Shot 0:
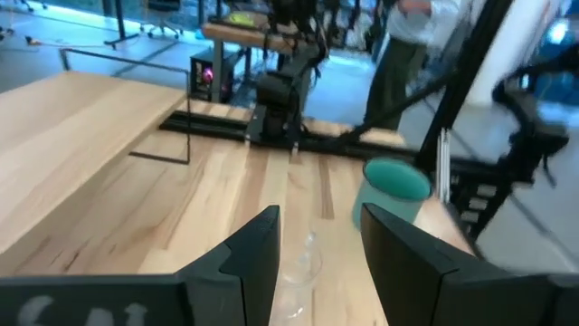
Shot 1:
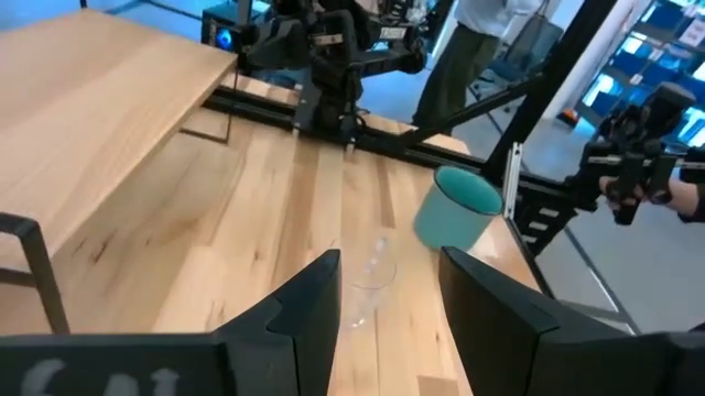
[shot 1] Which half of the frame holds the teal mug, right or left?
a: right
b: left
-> a
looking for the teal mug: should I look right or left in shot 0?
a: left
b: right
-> b
